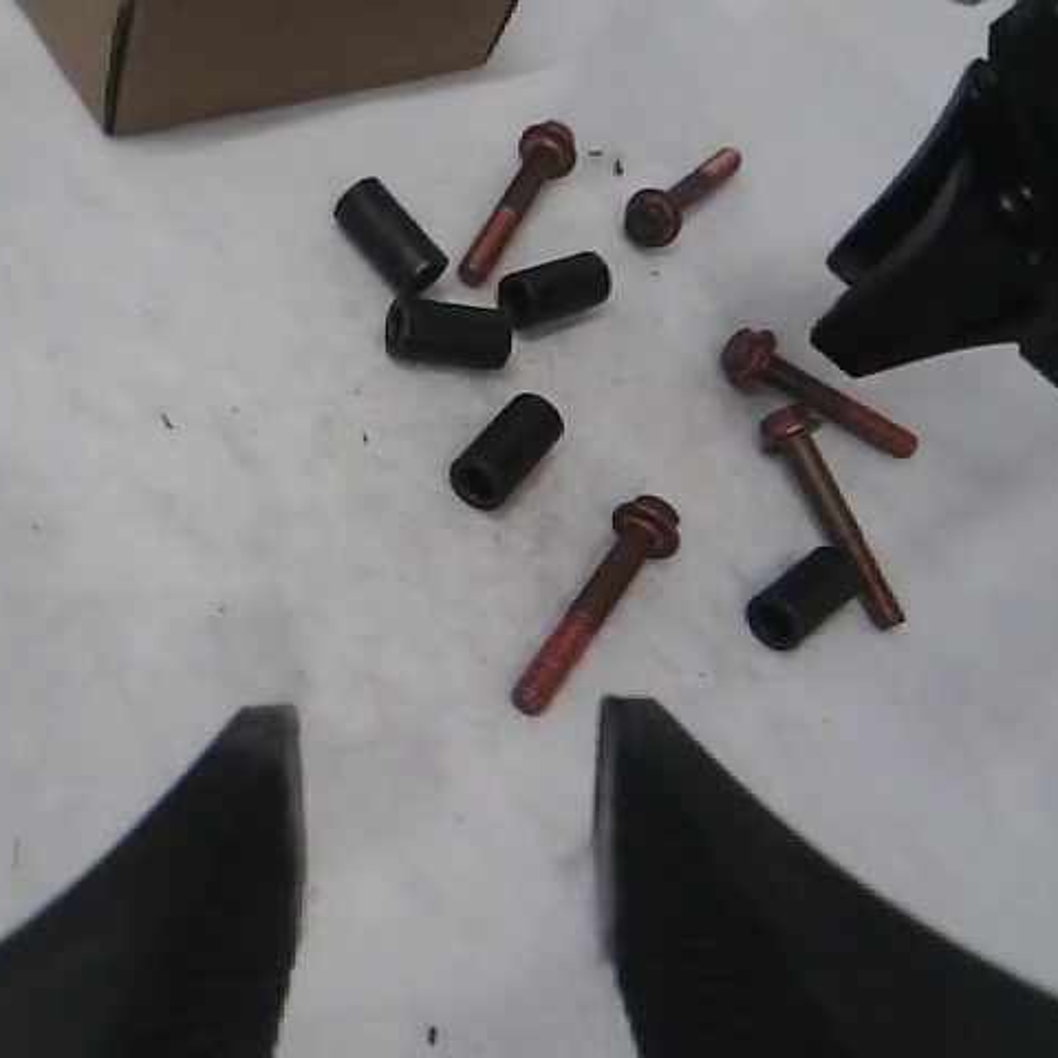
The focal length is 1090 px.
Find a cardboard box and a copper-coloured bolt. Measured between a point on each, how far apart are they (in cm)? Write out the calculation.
Cardboard box: at (153, 65), depth ~ 30.7 cm
Copper-coloured bolt: at (646, 523), depth ~ 30.9 cm
Offset in the image plane ~ 18.9 cm
Depth offset = 30.9 - 30.7 = 0.2 cm
Straight-line distance = sqrt(offset in the image plane**2 + depth offset**2) = sqrt(18.9**2 + 0.2**2) = 18.9 cm
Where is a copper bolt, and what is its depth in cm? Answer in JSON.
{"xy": [750, 353], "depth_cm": 35.8}
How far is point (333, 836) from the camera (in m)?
0.247
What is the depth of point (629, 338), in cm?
37.1
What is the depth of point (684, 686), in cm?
30.3
